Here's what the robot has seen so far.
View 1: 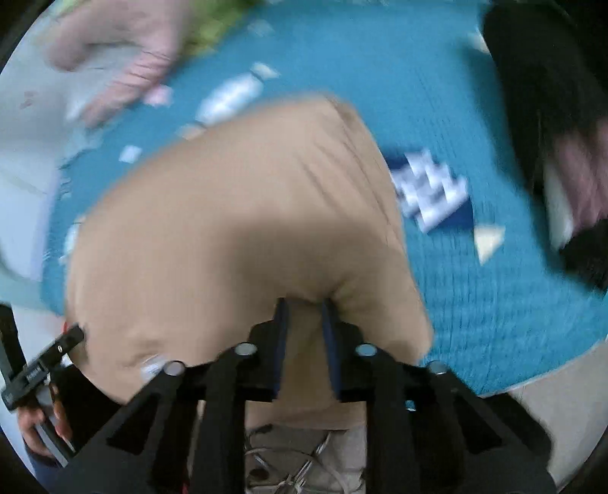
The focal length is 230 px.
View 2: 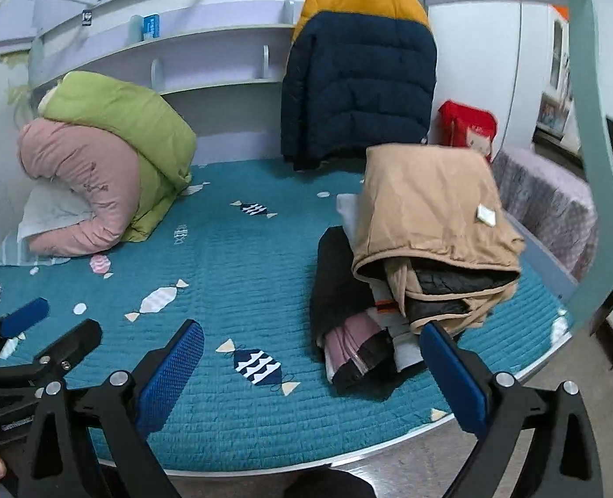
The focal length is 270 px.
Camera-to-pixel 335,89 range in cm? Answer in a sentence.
It's roughly 78.0 cm from the lens.

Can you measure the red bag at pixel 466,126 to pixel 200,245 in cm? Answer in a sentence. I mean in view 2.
They're about 138.8 cm apart.

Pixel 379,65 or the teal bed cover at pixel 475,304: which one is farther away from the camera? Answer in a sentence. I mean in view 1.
That would be pixel 379,65.

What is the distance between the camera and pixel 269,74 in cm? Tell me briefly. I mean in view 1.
About 23.9 cm.

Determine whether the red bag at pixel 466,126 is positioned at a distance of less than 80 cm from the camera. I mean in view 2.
no

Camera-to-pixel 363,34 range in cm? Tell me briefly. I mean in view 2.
Looks like 67.3 cm.

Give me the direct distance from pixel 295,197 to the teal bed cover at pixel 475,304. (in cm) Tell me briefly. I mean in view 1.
Roughly 13.8 cm in a straight line.

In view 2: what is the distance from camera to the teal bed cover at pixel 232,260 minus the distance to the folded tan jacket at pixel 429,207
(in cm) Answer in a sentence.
My estimate is 33.8 cm.

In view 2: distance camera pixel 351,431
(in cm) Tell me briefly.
Approximately 34.6 cm.

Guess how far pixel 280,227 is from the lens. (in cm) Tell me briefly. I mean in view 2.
77.3 cm, roughly.

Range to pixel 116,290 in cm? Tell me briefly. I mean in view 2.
55.3 cm from the camera.

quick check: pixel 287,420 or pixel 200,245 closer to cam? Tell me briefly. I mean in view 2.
Pixel 287,420, I think.

